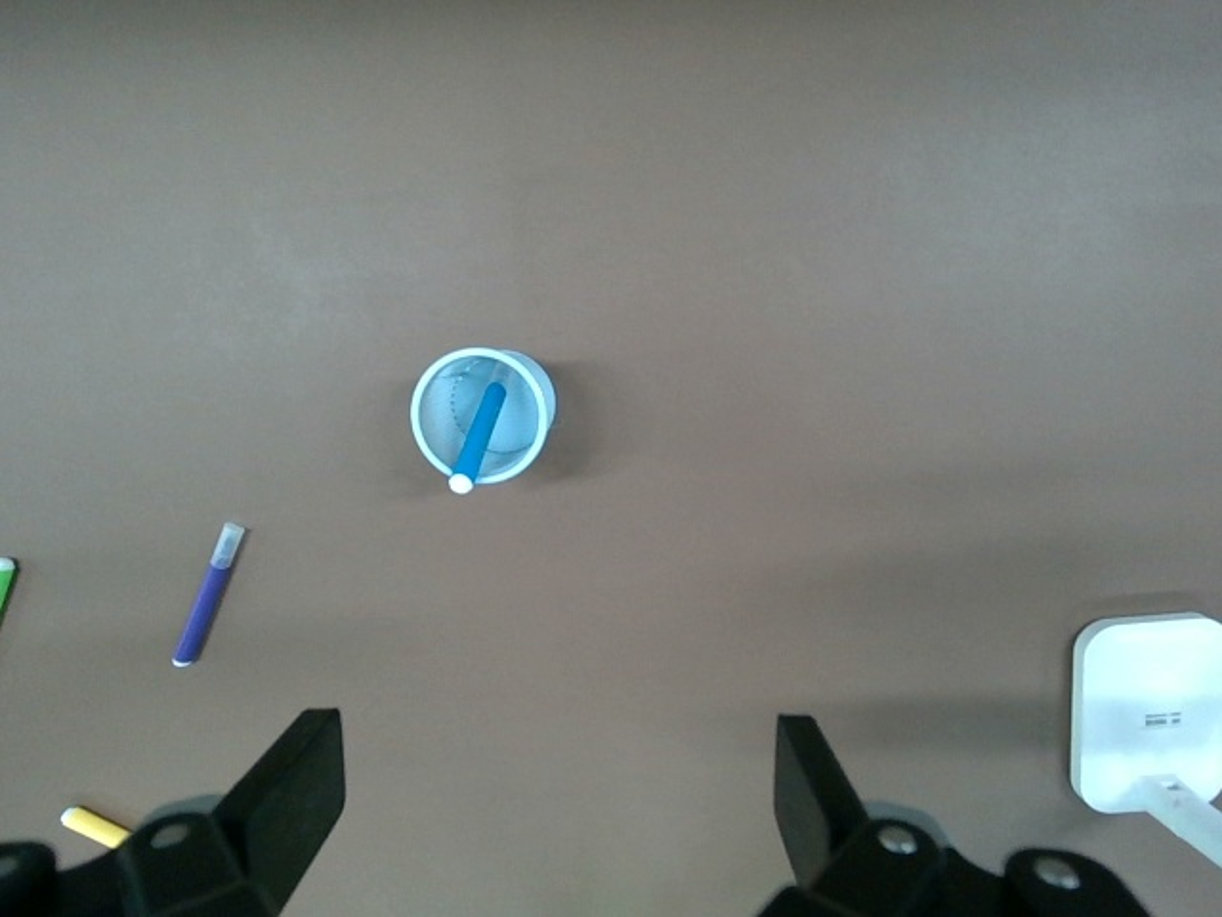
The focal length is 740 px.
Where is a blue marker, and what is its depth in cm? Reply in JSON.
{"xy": [214, 583], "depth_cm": 60.5}
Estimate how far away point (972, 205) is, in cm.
55.3
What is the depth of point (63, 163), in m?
0.559
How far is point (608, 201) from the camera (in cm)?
55.8
